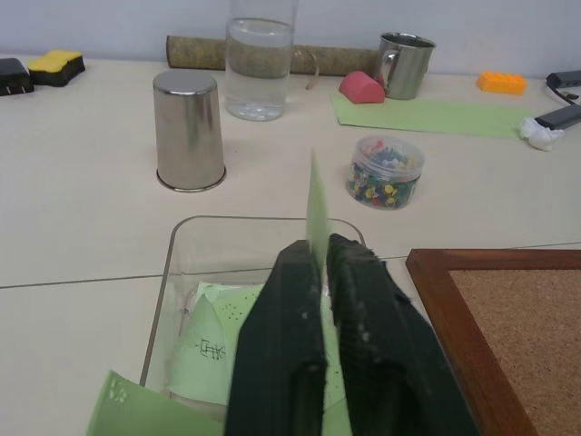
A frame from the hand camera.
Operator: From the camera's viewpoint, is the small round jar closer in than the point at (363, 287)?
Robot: No.
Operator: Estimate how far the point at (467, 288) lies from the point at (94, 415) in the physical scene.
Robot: Approximately 0.220 m.
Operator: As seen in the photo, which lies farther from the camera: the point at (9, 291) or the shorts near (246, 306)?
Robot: I can't tell, because I don't see any shorts.
